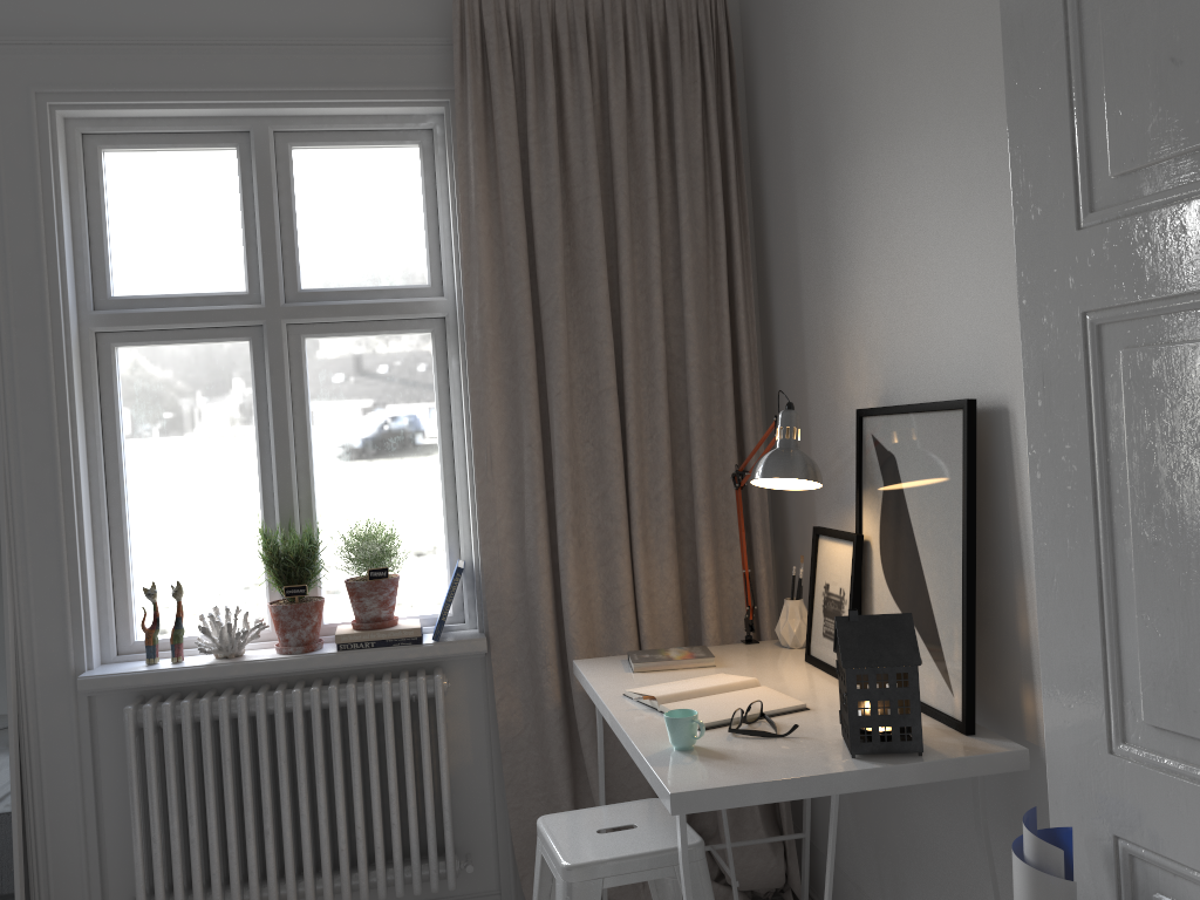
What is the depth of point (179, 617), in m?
2.839
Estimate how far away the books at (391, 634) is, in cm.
295.5
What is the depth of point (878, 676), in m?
1.792
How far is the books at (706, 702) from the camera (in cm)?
224.1
